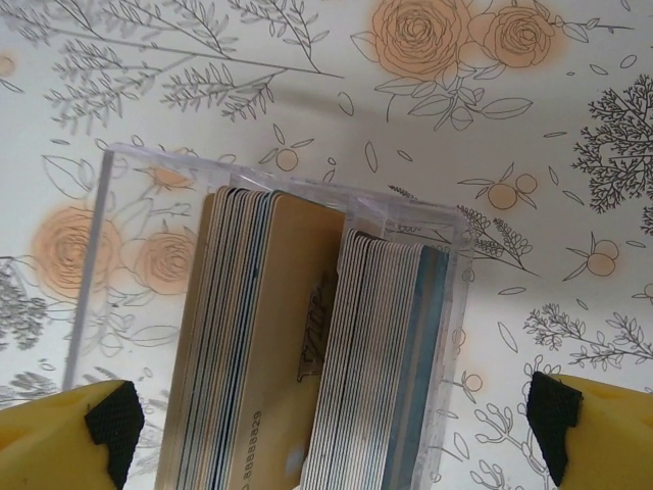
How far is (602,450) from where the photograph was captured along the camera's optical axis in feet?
0.230

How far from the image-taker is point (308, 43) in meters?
0.168

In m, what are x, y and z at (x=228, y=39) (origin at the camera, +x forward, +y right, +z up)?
(0.169, -0.043, 0.088)

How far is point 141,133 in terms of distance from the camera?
0.556 ft

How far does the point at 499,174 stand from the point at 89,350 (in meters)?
0.187

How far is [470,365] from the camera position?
0.160 m

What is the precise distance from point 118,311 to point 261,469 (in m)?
0.099

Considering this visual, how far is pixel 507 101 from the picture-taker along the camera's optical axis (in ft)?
0.535

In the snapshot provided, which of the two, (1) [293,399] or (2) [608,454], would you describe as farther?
(1) [293,399]

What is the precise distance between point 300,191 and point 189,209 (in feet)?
0.156

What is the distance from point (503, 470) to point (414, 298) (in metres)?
0.103

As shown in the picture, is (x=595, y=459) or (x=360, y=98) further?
(x=360, y=98)

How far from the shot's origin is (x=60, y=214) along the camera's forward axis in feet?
0.558

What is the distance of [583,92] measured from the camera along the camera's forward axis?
162 millimetres

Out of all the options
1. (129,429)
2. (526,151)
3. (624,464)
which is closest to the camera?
(624,464)

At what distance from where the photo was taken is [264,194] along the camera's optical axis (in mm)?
100

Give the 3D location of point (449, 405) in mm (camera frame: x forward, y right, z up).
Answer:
(160, 48, -65)

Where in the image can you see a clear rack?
(122,255)
